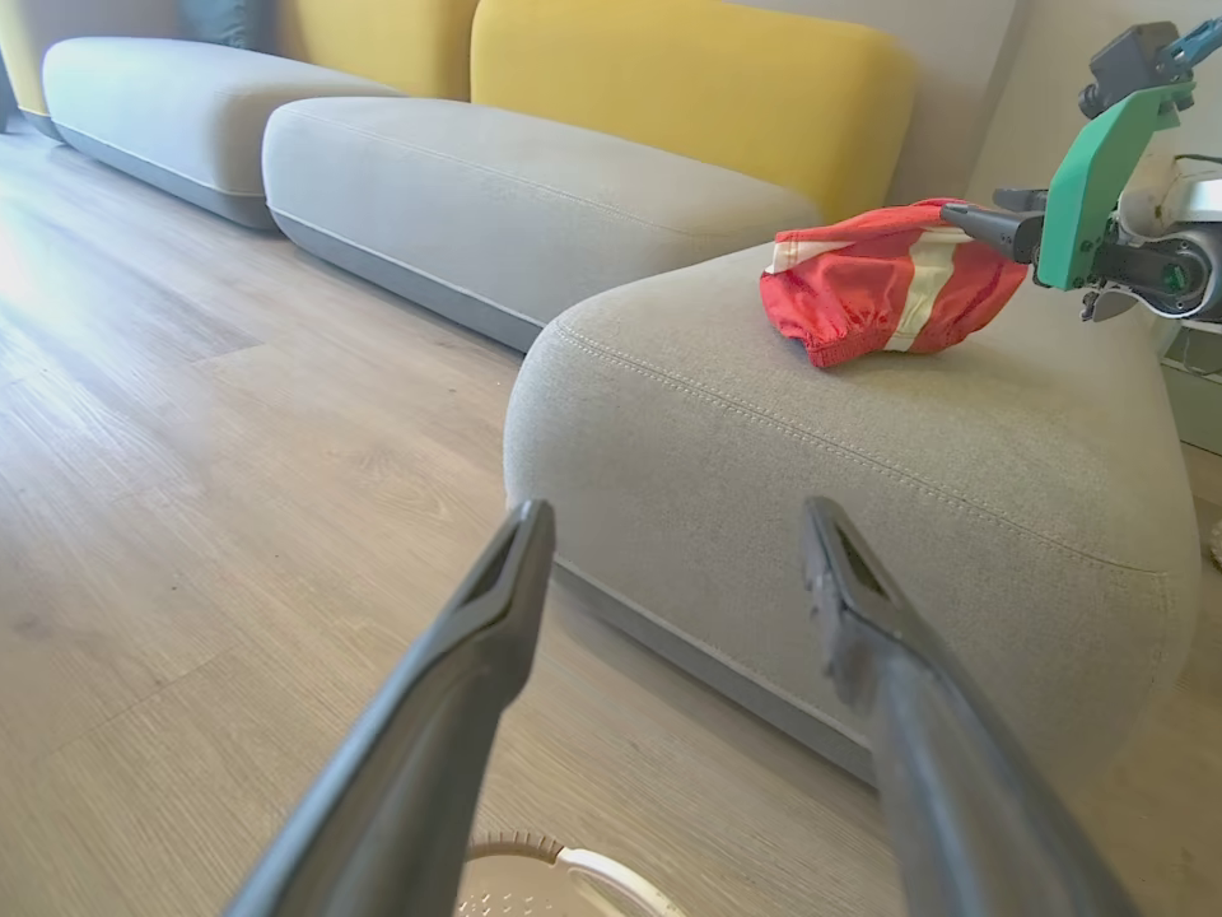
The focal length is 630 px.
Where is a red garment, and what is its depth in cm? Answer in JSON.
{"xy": [880, 282], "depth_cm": 47.2}
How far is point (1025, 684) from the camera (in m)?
0.41
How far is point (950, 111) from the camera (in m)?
1.41
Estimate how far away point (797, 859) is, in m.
0.53
